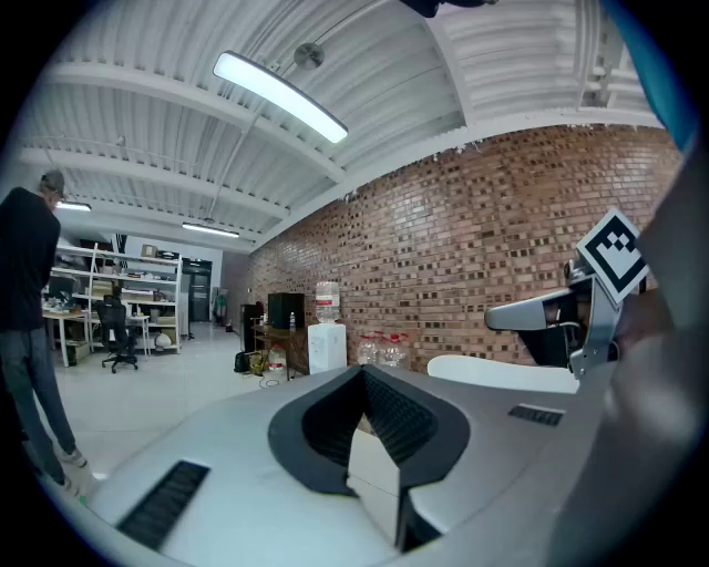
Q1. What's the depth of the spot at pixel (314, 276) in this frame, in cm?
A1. 231.2cm

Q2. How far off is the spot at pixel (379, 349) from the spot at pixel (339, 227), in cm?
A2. 150.0cm

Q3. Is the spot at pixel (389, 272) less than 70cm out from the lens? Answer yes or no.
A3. no

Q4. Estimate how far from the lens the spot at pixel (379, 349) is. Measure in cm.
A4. 133.7cm

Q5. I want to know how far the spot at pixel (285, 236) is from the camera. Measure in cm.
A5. 297.6cm

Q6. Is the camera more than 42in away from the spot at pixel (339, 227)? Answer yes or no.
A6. yes

